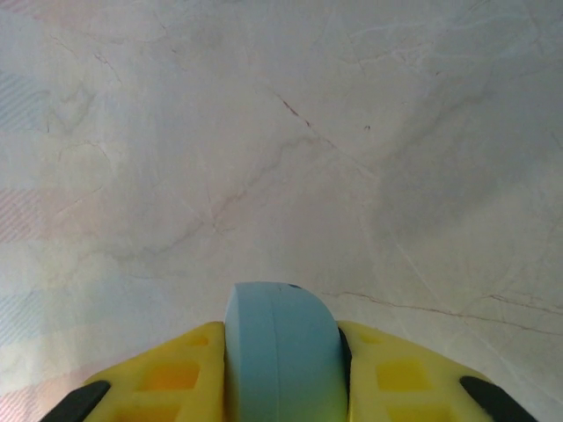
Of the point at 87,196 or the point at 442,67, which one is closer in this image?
the point at 442,67

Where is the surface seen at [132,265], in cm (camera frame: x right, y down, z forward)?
(-9.6, 3.5, 22.7)

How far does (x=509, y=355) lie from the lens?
0.092m

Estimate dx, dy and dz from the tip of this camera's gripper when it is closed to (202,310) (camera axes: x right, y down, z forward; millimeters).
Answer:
(-40, 16, 87)

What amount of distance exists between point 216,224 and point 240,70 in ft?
0.237

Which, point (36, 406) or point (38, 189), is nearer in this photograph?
point (38, 189)

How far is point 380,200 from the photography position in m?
0.114

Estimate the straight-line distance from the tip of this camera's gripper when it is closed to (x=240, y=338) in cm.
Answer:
2.3

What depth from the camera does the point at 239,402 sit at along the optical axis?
0.067m

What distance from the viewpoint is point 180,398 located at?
0.059 metres

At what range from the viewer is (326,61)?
125mm

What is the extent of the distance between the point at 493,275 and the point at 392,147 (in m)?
0.048

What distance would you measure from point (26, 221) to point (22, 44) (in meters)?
0.191

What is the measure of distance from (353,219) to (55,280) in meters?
0.321

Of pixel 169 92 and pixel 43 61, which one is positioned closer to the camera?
pixel 169 92

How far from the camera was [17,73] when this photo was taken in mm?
384

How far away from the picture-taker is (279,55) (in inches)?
5.51

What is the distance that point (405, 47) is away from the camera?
107mm

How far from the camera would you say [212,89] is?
168 millimetres

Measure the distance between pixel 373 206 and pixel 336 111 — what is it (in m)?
0.037

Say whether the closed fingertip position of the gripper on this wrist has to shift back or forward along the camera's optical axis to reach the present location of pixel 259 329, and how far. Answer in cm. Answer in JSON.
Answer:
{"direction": "back", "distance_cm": 1.8}

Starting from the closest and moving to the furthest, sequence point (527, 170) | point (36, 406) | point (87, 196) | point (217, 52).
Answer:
point (527, 170) → point (217, 52) → point (87, 196) → point (36, 406)

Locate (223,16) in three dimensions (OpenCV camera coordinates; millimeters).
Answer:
(-25, -92, 161)

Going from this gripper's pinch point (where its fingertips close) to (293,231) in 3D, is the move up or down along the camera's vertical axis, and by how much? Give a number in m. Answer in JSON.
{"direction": "up", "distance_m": 0.027}

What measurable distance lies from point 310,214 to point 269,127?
0.041 meters

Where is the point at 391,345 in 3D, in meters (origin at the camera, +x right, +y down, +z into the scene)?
(0.025, 0.029, 0.076)

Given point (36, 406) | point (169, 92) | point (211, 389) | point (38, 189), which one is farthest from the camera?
point (36, 406)
